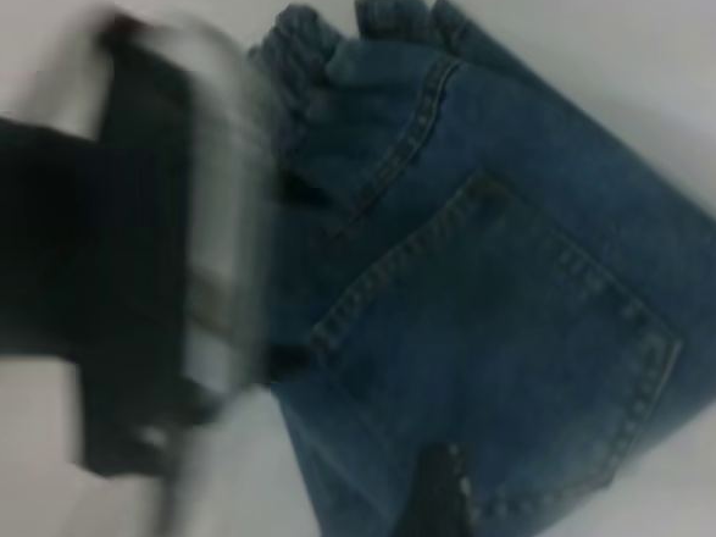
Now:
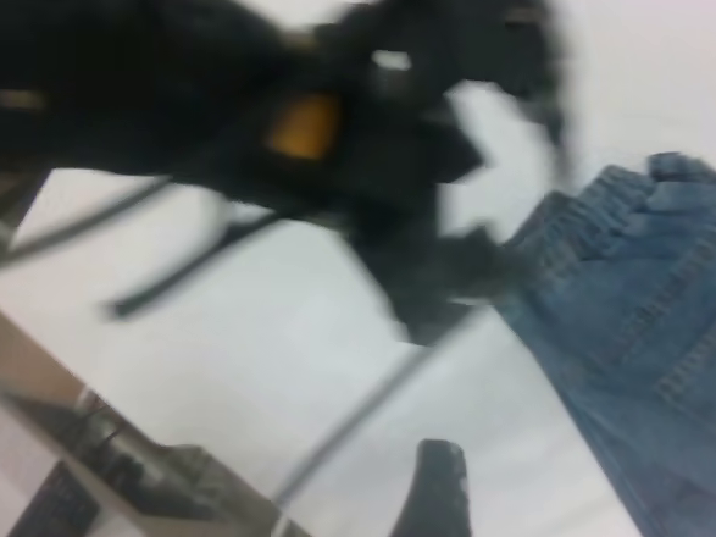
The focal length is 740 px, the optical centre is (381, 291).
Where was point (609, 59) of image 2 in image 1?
out of view
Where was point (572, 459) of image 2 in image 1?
out of view
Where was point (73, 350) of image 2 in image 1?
out of view
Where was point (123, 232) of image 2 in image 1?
out of view
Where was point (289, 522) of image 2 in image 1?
out of view
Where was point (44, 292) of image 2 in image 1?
out of view
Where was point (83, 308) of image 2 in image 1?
out of view
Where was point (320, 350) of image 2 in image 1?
[64, 479]
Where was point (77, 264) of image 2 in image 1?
out of view
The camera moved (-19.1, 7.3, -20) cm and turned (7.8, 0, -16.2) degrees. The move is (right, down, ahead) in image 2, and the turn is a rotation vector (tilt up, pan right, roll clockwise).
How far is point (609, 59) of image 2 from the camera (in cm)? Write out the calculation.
Same point in image 1: out of view, so can't triangulate
Depth by eye ≈ 63.5 cm
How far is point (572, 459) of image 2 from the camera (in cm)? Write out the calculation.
Same point in image 1: out of view, so can't triangulate
Depth by eye ≈ 54.8 cm
